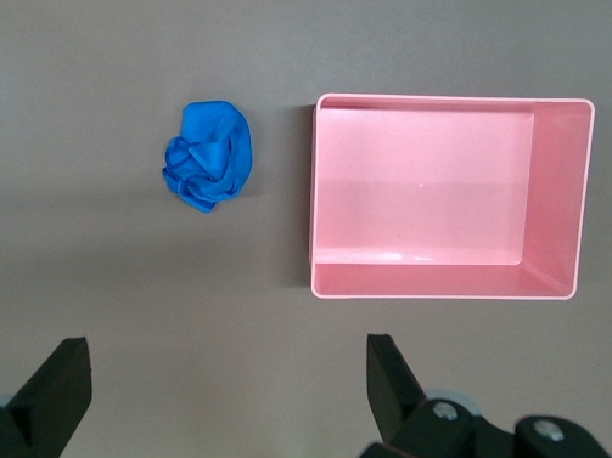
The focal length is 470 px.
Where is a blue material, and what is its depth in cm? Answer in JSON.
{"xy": [206, 170], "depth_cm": 60.9}
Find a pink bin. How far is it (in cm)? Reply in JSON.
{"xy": [447, 196], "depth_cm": 65.1}
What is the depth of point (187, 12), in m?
0.619
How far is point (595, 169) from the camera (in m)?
0.649
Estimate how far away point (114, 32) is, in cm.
62.1
